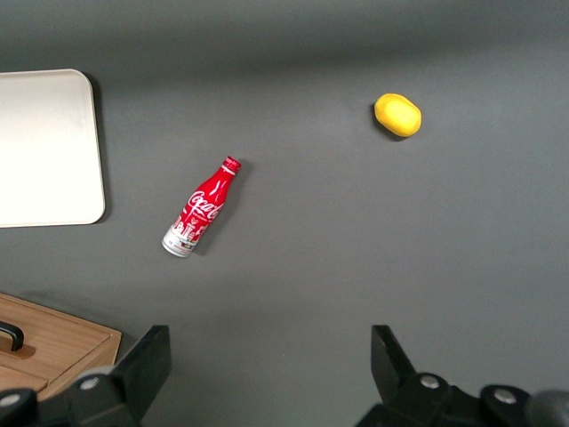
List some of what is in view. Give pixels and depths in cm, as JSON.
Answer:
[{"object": "cabinet", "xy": [62, 343], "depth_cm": 57.9}]

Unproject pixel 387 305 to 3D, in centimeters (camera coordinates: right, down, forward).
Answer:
(18.3, 17.0, 63.3)

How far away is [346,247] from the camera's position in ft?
2.040

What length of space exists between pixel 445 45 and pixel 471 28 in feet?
0.165

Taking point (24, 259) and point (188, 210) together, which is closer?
point (188, 210)

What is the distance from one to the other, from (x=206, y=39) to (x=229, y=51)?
0.144 ft

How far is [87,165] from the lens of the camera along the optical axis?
0.613 m

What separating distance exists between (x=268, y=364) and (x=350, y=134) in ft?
1.490

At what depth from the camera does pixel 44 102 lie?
0.598 metres

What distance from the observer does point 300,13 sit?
574 millimetres

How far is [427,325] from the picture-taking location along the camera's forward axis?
636mm

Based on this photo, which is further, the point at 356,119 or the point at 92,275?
the point at 92,275

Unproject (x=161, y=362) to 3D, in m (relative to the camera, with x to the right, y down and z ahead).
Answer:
(-0.049, 0.057, 0.131)

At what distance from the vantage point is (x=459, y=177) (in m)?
0.601

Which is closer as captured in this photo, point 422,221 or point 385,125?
point 385,125

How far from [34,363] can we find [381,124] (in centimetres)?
67.3

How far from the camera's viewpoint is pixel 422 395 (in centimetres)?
8.9

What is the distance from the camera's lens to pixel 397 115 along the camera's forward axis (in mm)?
550
